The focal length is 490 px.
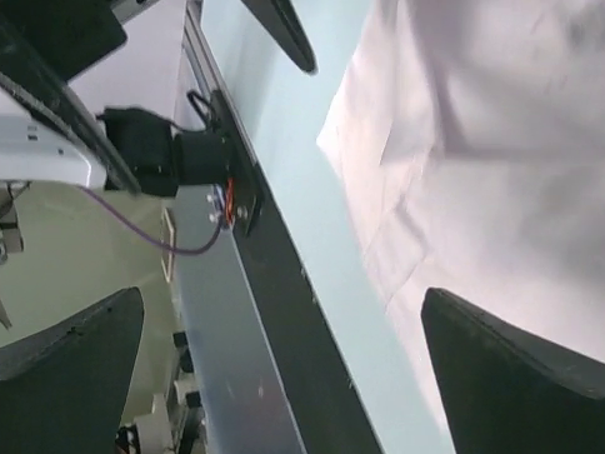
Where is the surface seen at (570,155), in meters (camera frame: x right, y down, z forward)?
(0.106, -0.028, 0.195)

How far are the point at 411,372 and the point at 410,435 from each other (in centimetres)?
4.3

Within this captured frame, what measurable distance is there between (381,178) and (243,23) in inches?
12.77

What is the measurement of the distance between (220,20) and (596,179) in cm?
52.2

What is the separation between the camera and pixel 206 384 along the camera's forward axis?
2.591 feet

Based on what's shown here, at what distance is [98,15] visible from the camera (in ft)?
0.730

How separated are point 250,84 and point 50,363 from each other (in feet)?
1.528

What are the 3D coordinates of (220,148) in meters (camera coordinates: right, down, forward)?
(-0.093, -0.089, 0.553)

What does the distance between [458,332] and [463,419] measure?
21 millimetres

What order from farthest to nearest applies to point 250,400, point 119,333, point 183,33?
point 183,33 > point 250,400 > point 119,333

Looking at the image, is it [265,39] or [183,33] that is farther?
[183,33]

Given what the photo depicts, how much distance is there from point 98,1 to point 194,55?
0.523 metres

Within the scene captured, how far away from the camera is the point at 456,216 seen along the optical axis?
0.251 metres

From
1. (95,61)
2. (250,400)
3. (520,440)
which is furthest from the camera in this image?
(250,400)

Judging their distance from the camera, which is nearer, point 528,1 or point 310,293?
point 528,1

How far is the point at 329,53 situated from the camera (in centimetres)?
36.3

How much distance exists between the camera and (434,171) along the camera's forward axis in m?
0.261

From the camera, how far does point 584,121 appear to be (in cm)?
18.9

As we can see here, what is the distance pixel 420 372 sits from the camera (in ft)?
0.924

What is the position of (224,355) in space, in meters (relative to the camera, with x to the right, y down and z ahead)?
(-0.110, 0.180, 0.676)

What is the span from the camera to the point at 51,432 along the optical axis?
8.9 centimetres

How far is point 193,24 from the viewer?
0.713 m

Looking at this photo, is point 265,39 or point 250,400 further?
point 250,400
